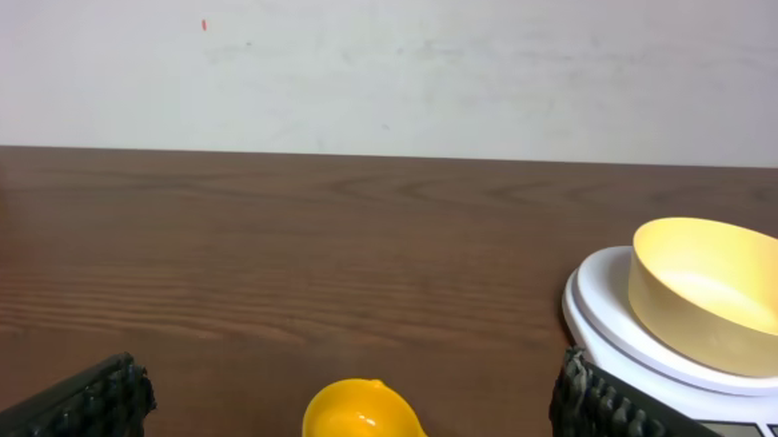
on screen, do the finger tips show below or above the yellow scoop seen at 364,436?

above

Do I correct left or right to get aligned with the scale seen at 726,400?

right

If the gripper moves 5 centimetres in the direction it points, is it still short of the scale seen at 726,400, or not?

yep

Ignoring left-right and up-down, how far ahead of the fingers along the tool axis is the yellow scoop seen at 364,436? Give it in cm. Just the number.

9.8

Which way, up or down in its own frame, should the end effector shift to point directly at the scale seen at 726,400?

down

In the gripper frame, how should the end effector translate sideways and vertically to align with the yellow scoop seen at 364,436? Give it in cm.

0.7 right and 13.9 down

